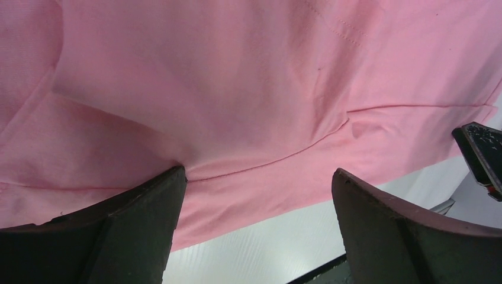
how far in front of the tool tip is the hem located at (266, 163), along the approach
28 mm forward.
